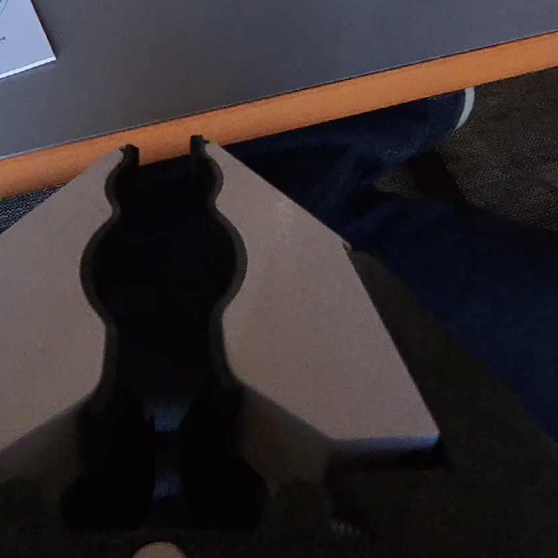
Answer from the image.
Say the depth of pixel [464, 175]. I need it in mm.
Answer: Approximately 1191 mm
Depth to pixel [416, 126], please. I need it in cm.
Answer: Approximately 32.1 cm
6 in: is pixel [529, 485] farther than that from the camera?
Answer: No
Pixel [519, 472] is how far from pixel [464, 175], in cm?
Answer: Approximately 119.4 cm
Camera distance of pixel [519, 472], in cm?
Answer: Approximately 7.3 cm
